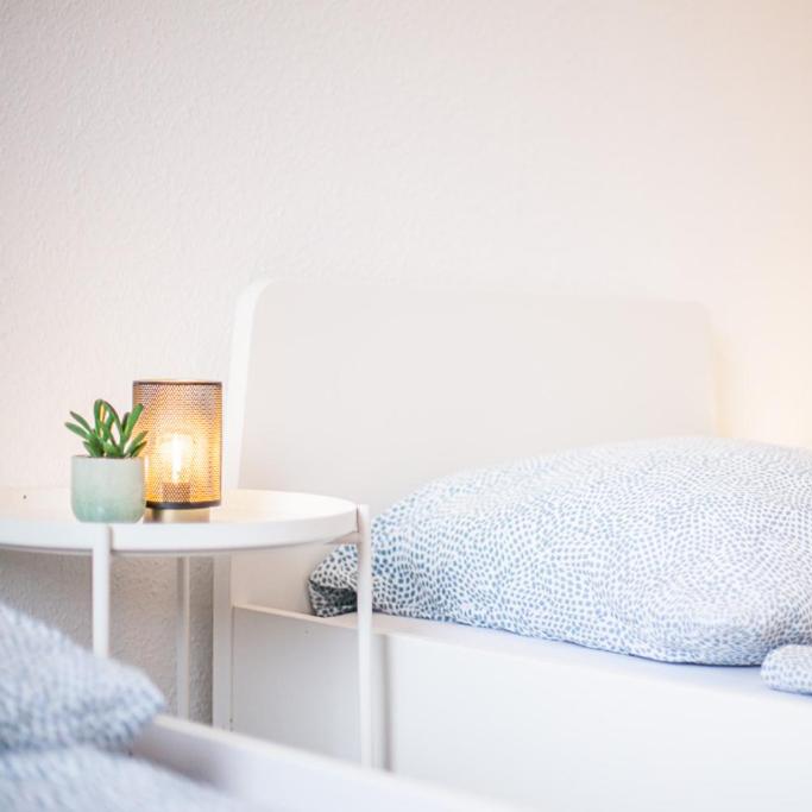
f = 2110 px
For the white headboard seen at (434,398) and the candle holder seen at (181,447), whose distance to the camera is larger? -> white headboard
How far back from the lens is the green ceramic pot seen at (107,489)? Give it in feet. -> 7.7
How far off is the metal table leg seen at (365,635) from the white headboard seen at (434,398)? Give it in feet. -> 2.0
